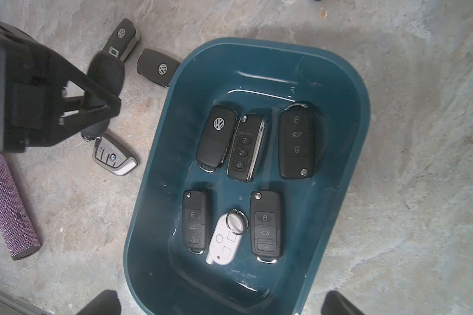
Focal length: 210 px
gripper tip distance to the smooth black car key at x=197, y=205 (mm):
148
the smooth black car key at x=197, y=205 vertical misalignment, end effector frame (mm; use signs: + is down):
45
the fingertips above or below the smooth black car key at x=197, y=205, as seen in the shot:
below
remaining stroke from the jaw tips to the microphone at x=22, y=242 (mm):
197
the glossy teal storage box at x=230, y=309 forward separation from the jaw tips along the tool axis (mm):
84
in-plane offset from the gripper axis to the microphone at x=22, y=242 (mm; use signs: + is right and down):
-318, 151
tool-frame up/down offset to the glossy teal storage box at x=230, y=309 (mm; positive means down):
134
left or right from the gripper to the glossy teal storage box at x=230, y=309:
right
